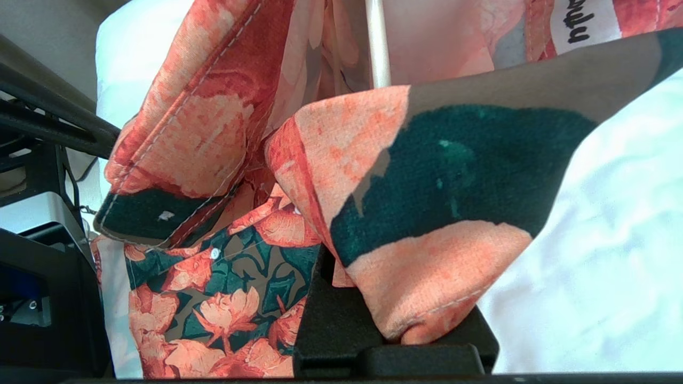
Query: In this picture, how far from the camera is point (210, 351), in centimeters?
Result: 35.7 centimeters
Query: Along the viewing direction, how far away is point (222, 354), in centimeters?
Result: 35.2 centimeters
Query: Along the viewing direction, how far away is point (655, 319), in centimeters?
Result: 27.5 centimeters
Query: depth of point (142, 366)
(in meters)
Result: 0.370 meters
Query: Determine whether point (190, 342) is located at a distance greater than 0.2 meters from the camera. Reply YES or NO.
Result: YES
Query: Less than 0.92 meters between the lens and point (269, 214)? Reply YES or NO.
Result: YES
